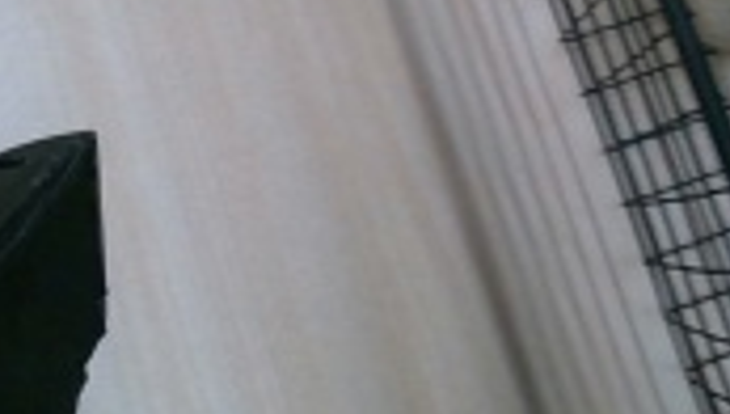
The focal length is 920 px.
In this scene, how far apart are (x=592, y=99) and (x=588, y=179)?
1.9 centimetres

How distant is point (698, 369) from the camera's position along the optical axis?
208mm

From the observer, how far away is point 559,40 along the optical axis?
213 millimetres

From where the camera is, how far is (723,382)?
21.0 centimetres

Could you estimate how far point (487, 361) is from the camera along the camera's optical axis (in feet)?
0.692

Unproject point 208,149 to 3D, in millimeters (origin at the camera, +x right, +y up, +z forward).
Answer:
(-36, 14, 213)

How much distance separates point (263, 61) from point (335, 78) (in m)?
0.017

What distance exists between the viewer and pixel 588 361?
0.691 ft

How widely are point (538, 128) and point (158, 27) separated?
0.303 ft

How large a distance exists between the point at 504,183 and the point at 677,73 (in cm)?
4.8

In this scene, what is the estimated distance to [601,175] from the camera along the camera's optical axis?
0.212 meters

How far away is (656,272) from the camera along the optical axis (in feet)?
0.692

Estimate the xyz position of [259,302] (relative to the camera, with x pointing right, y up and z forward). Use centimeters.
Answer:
(-2.4, -2.1, 21.2)

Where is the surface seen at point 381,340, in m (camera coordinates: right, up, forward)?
(0.004, -0.029, 0.211)

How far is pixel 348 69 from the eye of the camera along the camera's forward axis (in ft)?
0.700

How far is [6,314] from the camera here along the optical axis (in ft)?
0.241

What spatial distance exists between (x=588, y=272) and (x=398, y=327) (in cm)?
4.5

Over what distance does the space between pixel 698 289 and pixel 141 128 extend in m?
0.133
